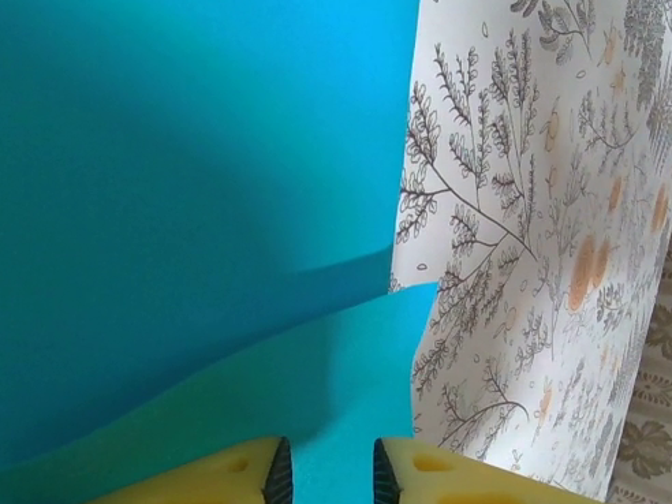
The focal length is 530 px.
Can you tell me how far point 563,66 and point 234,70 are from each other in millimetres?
146

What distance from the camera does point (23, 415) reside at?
6.3 centimetres

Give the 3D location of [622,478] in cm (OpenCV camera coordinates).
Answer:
(32.9, 26.1, 60.9)

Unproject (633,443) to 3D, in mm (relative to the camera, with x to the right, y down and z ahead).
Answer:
(338, 218, 603)

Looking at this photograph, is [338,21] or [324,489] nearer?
[338,21]

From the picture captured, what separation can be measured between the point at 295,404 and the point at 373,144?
5.2cm

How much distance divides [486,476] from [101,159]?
0.066 m

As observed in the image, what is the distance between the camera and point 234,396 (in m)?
0.086

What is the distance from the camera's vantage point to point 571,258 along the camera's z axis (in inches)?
9.63

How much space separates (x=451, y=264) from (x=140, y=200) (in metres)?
0.094

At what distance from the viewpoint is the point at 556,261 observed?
22.7cm

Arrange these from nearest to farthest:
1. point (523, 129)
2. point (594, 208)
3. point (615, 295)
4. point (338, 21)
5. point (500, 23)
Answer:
point (338, 21)
point (500, 23)
point (523, 129)
point (594, 208)
point (615, 295)

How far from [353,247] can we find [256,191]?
0.028m

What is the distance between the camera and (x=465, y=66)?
128mm

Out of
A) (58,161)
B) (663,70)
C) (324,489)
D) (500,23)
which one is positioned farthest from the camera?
(663,70)

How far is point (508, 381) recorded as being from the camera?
0.206m

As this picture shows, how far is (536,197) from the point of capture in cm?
18.9

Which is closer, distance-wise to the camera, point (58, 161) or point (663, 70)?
point (58, 161)

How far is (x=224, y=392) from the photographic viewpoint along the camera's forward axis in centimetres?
8.5

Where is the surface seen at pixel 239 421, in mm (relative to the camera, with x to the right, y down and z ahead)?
(-16, 28, 88)

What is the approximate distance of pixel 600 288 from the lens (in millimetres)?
310

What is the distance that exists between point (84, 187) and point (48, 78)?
0.042 feet
